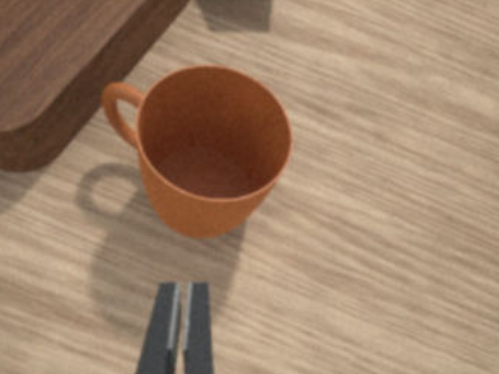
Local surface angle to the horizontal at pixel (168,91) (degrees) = 89
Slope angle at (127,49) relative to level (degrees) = 90
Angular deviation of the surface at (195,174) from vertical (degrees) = 90
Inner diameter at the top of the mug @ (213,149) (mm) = 89
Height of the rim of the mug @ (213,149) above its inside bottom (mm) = 81
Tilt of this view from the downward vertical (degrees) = 29
